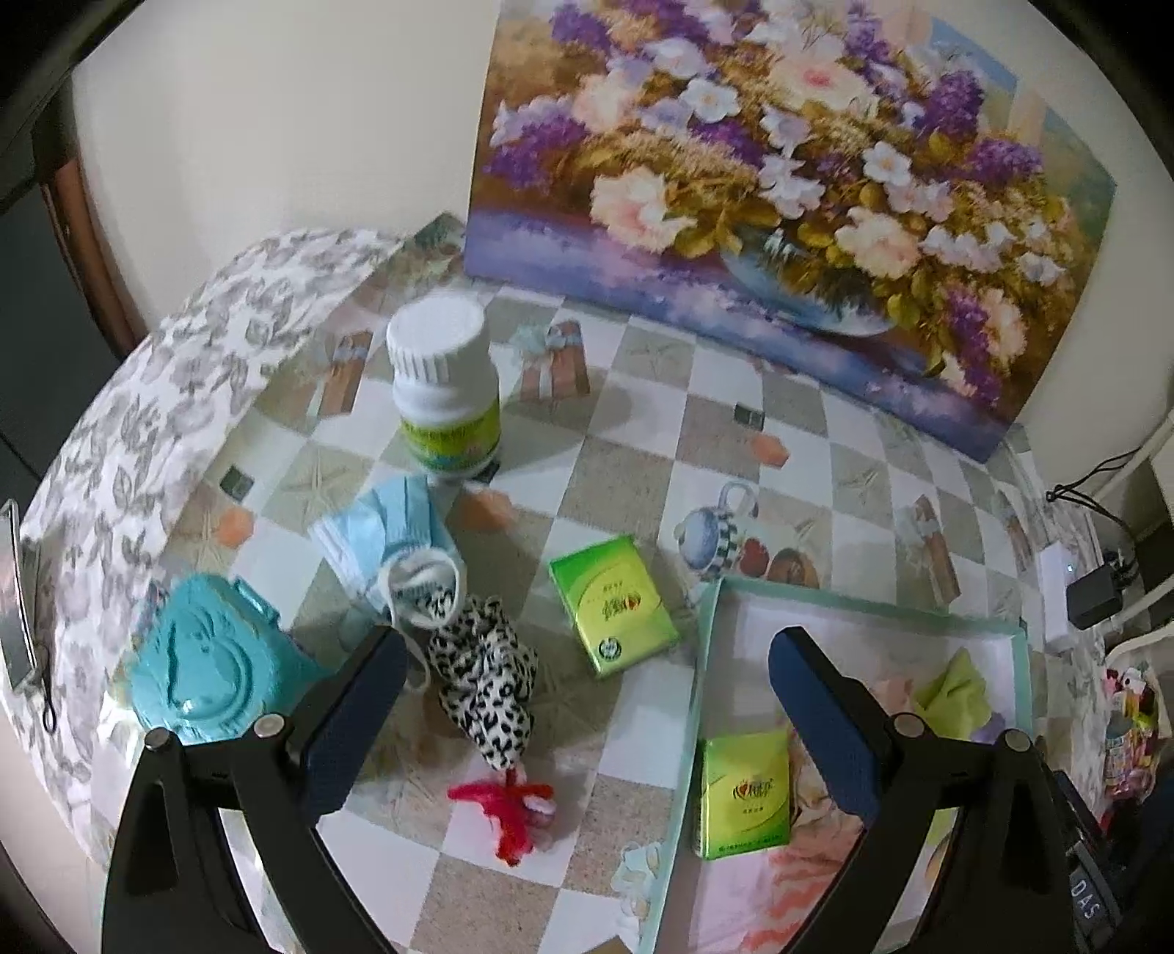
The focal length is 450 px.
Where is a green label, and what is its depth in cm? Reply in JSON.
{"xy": [458, 448], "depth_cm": 24.3}
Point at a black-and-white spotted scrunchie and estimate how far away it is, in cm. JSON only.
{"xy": [486, 671], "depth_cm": 17.4}
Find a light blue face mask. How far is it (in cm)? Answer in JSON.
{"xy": [393, 555], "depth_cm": 19.7}
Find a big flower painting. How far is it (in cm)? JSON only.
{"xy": [833, 190], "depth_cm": 25.2}
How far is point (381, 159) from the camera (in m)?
0.374
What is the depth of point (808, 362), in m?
0.363
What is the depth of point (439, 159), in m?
0.370
